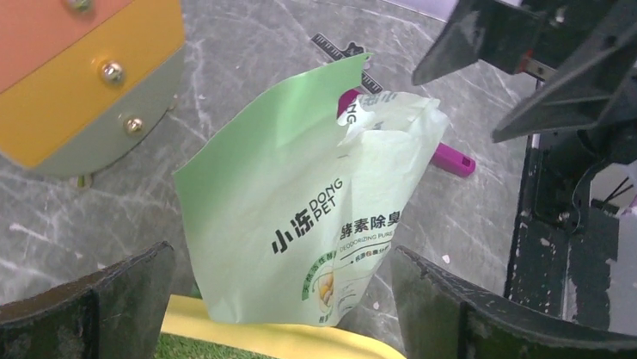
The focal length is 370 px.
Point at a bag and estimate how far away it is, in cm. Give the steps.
Pixel: (296, 185)
Edges: (219, 321), (361, 71)
Size in the image = sqrt((361 - 219)**2 + (321 - 71)**2) = 288 px
Actual size ~ 15.5 cm
Distance from the camera = focal length * actual size / size in the image = 370 * 15.5 / 288 = 19.9 cm
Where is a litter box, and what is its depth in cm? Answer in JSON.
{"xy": [326, 349], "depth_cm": 28.2}
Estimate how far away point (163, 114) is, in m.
0.47
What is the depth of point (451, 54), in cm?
31.5
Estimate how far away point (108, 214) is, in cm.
43.1
